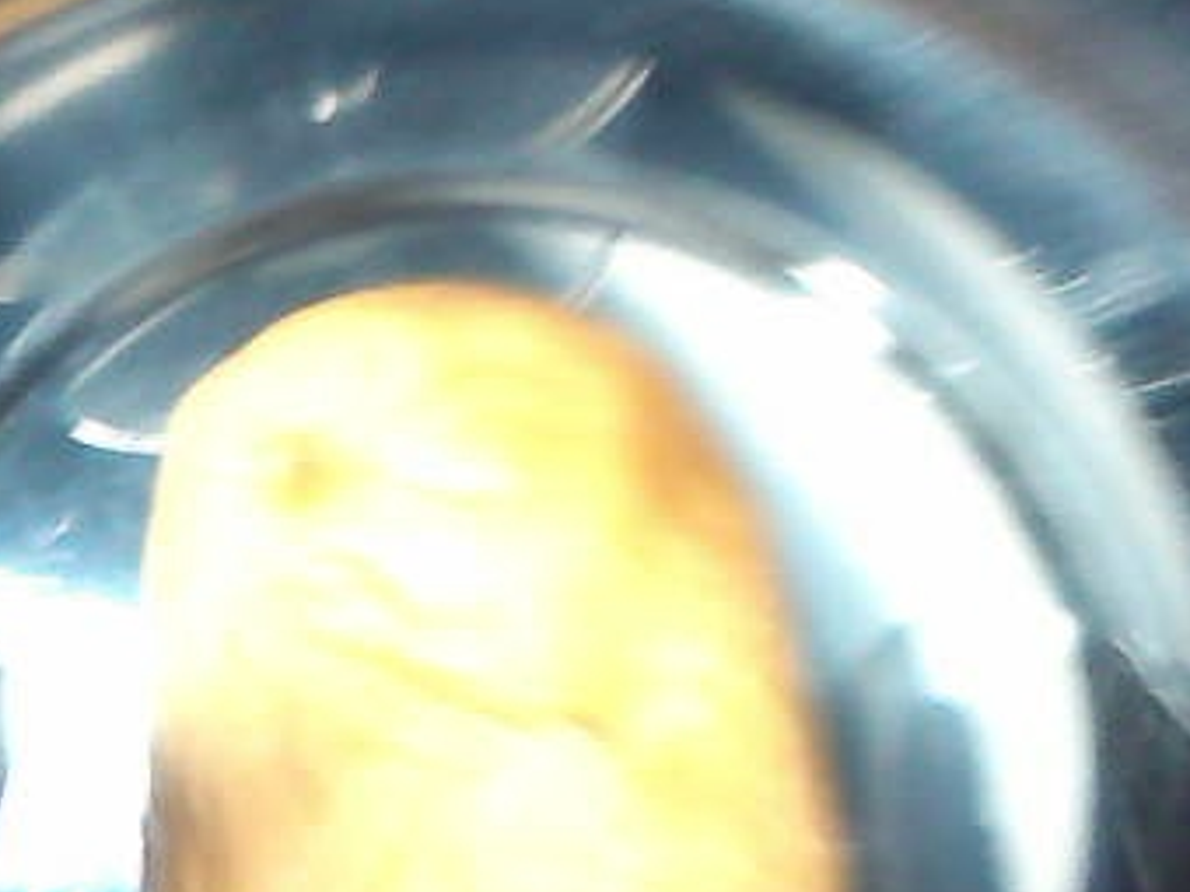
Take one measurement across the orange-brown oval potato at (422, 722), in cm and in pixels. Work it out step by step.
Actual size ≈ 4.4 cm
Endpoints: (159, 722), (810, 722)
Size in the image = 810 - 159 = 651 px
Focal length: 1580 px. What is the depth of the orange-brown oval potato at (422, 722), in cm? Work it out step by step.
Depth = focal length · actual size / size in the image = 1580 · 4.4 / 651 = 10.7 cm
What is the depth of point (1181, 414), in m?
0.146
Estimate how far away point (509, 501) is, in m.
0.106
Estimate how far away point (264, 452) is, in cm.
11.1
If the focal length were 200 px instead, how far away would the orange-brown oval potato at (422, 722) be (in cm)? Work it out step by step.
Depth = focal length · actual size / size in the image = 200 · 4.4 / 651 = 1.4 cm
